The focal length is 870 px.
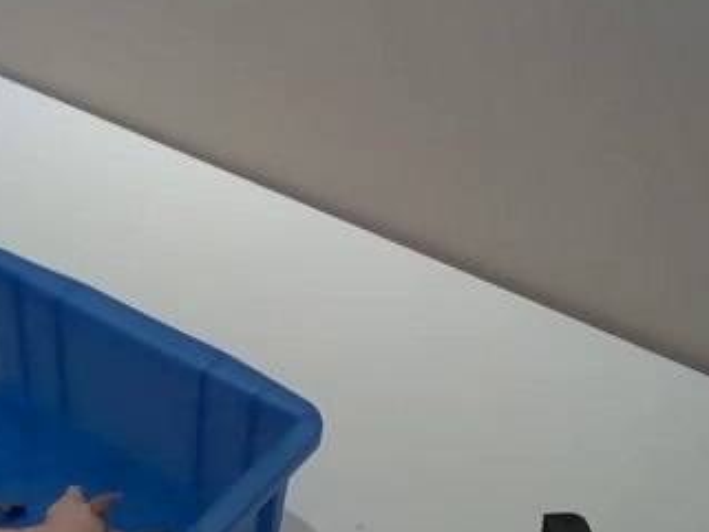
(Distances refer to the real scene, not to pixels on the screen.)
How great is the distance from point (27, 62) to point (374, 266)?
34.0 cm

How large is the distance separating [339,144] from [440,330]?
0.147 metres

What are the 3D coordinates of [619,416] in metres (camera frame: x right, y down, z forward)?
(0.137, 0.078, 0.449)

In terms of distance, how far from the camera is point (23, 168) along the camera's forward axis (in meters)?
0.576

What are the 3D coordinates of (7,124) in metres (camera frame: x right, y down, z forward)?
(-0.248, -0.100, 0.622)

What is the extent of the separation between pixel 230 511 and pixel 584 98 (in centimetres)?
30.6

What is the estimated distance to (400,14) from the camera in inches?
19.94

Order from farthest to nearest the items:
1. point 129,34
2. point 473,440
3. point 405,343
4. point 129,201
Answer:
point 129,34 > point 129,201 > point 405,343 > point 473,440

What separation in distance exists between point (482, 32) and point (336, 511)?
10.71 inches

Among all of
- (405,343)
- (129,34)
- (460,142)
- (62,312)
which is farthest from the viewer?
(129,34)

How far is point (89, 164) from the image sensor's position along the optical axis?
0.591m

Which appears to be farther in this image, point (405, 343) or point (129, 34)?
point (129, 34)

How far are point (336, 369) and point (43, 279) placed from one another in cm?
15.9

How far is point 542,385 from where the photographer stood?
461 millimetres

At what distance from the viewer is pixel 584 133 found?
0.479 m

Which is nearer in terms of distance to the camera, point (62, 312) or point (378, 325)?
point (62, 312)

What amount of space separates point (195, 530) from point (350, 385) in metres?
0.185

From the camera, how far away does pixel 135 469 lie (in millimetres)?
365

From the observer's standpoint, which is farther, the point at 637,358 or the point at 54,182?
the point at 54,182

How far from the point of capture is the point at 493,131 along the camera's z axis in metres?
0.505

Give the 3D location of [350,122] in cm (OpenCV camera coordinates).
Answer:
(-0.3, -8.9, 55.1)

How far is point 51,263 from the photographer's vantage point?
1.613 ft

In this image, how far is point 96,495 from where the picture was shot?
0.351 meters
